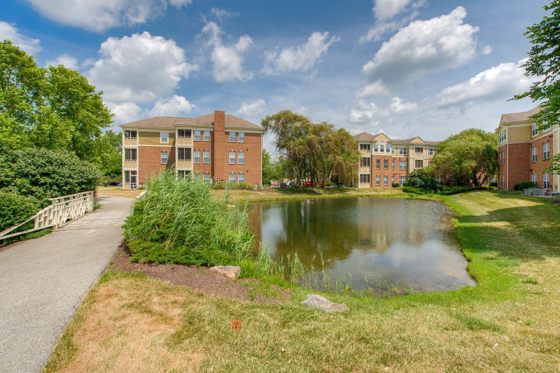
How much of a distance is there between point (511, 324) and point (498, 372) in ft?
5.81

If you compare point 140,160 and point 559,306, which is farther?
point 140,160

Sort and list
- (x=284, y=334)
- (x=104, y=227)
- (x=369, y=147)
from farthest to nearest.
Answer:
(x=369, y=147), (x=104, y=227), (x=284, y=334)

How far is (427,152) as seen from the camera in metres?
51.3

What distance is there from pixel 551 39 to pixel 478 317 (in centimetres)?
1258

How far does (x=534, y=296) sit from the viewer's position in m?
5.05

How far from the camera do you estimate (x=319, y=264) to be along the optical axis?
8422 mm

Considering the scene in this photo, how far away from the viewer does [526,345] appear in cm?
333

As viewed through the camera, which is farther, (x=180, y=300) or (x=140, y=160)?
(x=140, y=160)

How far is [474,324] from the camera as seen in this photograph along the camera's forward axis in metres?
3.99

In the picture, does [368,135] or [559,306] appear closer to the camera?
[559,306]

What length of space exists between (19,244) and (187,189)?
18.3ft

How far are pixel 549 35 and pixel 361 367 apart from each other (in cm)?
1473

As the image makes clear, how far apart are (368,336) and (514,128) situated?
37878mm

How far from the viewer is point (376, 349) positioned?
3170mm

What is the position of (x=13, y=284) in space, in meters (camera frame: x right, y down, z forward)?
(-5.20, 1.91, 4.74)

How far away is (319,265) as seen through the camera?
329 inches

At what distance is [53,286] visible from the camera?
461 cm

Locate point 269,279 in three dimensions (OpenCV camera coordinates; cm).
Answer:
(-26, 233, 609)

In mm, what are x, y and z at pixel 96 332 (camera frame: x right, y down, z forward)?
(-2450, 1953, 3238)

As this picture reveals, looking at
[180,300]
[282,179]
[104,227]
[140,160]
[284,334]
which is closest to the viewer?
[284,334]

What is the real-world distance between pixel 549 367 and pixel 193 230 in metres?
6.85

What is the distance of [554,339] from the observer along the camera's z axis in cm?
348
